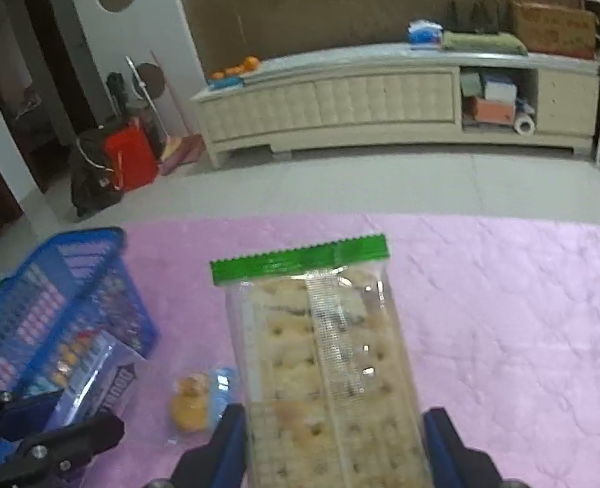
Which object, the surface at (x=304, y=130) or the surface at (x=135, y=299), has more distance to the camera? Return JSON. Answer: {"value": "surface at (x=304, y=130)"}
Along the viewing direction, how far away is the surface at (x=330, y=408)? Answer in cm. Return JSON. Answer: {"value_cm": 10.5}
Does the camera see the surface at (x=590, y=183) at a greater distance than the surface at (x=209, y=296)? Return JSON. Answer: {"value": true}
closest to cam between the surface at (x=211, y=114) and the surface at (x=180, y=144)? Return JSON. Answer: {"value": "surface at (x=211, y=114)"}
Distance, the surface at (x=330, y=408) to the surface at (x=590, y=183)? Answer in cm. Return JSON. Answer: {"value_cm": 148.0}
